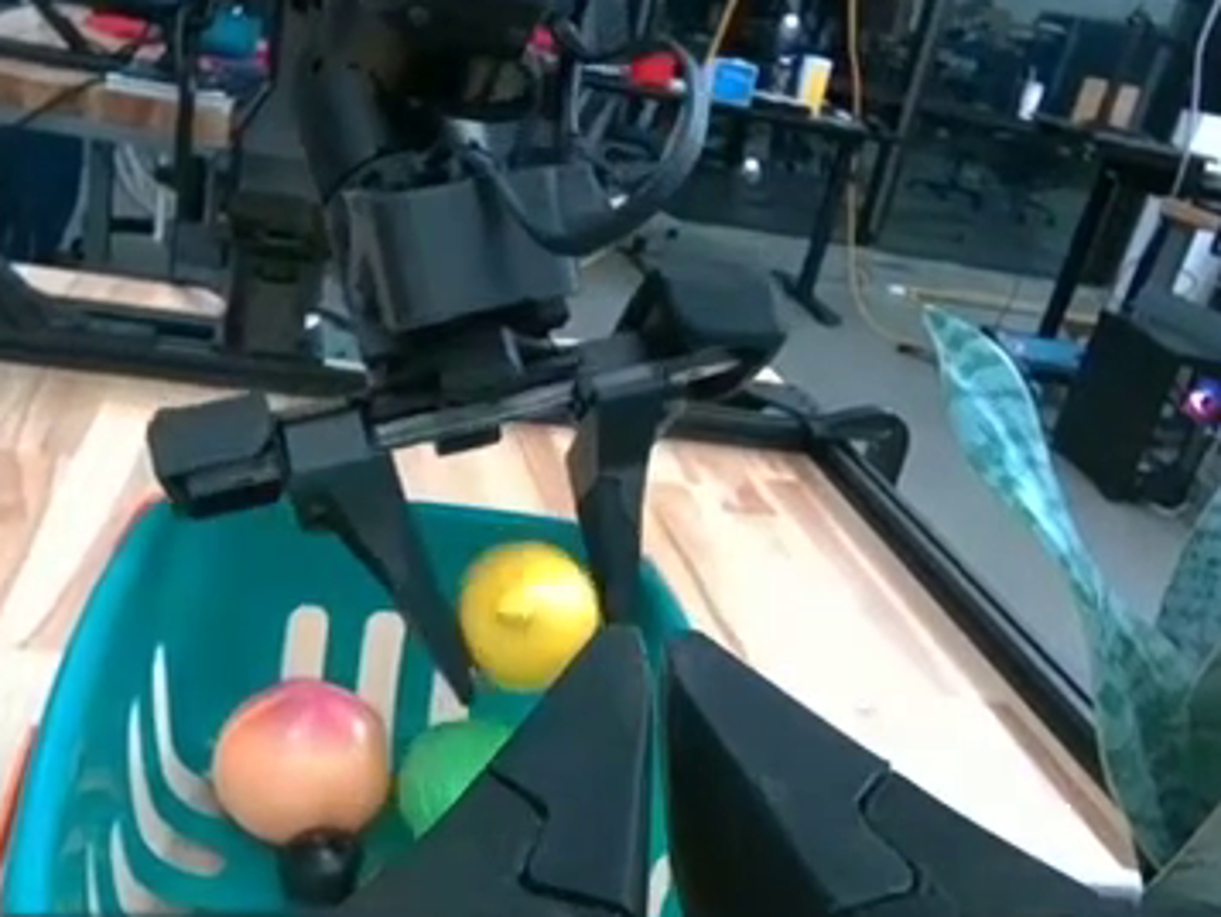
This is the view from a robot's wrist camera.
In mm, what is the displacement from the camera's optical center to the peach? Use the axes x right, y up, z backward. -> [-92, -98, -392]
